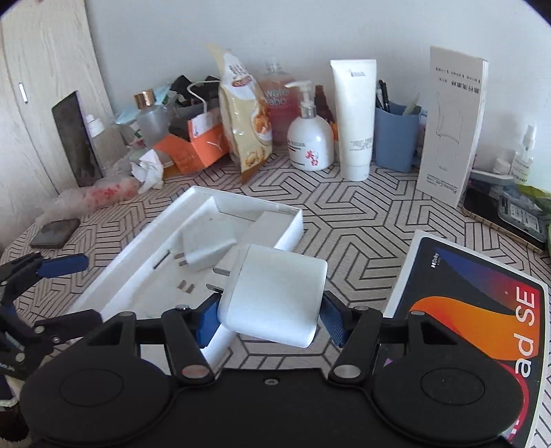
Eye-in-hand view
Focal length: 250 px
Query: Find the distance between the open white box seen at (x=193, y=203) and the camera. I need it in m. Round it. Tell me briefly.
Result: Estimated at 0.33m.
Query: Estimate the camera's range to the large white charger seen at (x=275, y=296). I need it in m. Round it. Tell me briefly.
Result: Around 0.13m.
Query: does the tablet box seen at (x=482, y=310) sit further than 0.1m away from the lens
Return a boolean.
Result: True
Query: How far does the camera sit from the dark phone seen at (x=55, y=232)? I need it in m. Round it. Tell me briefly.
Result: Looks like 0.40m.
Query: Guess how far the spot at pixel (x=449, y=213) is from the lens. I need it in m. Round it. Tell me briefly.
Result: Roughly 0.29m.
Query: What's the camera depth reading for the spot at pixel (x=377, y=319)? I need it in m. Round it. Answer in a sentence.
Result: The camera is 0.09m from the spot at pixel (x=377, y=319).
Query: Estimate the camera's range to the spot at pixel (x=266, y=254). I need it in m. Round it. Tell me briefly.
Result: Estimated at 0.14m.
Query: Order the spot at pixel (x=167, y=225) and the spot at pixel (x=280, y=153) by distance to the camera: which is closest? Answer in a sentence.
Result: I'd say the spot at pixel (x=167, y=225).
